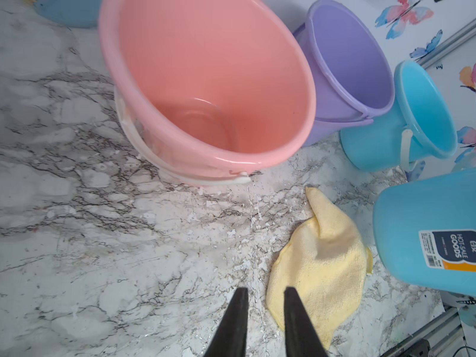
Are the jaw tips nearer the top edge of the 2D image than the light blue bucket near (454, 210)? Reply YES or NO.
NO
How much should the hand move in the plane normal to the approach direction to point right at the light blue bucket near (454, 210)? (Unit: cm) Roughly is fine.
25 centimeters to the right / 6 centimeters down
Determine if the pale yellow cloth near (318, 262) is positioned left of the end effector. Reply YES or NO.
NO
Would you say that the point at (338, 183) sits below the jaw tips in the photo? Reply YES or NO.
NO
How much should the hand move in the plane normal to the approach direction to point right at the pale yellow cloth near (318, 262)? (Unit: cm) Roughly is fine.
9 centimeters to the right / 18 centimeters down
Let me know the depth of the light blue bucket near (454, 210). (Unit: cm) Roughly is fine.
approx. 26 centimeters
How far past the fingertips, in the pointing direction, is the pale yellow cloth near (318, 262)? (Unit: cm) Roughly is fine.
approx. 19 centimeters
